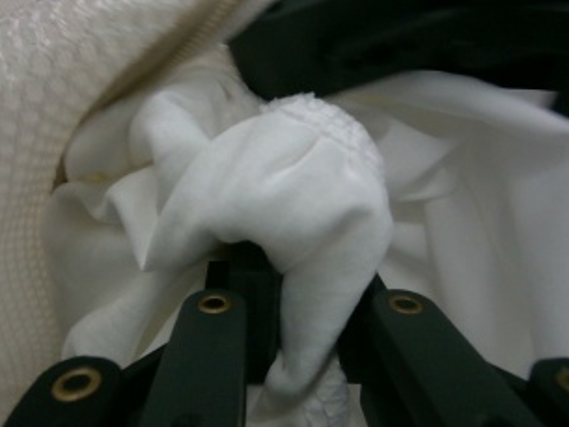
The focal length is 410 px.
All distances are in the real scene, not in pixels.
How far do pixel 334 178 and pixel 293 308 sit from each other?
26 mm

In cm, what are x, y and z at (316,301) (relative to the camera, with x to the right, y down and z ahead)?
(0.6, 1.6, 7.7)

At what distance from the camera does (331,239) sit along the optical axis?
76 millimetres

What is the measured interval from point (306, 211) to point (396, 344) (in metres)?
0.026

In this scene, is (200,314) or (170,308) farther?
(170,308)

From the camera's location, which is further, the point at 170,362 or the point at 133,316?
the point at 133,316

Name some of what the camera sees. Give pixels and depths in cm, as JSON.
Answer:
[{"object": "garment", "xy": [295, 192], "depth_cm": 7.4}]

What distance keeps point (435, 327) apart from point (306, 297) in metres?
0.022

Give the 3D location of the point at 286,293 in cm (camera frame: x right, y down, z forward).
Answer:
(0.0, 1.6, 7.9)

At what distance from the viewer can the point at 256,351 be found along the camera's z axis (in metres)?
0.080

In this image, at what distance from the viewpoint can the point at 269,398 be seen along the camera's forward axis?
0.081 m

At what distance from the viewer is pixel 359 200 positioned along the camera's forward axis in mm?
75

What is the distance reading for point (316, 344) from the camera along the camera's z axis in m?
0.078

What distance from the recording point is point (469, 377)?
0.058 meters

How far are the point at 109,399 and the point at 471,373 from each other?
50mm

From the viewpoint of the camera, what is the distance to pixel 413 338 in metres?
0.065

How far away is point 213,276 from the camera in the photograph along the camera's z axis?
0.265ft
